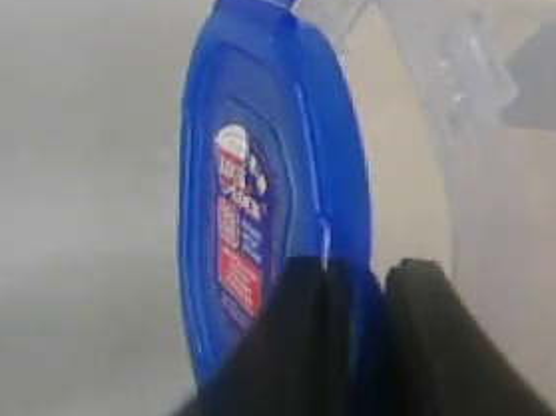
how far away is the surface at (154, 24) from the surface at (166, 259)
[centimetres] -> 13.4cm
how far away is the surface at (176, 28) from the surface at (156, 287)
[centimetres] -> 14.8cm
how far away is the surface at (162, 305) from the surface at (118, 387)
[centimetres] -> 4.9cm
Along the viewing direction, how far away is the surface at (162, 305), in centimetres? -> 57.3cm
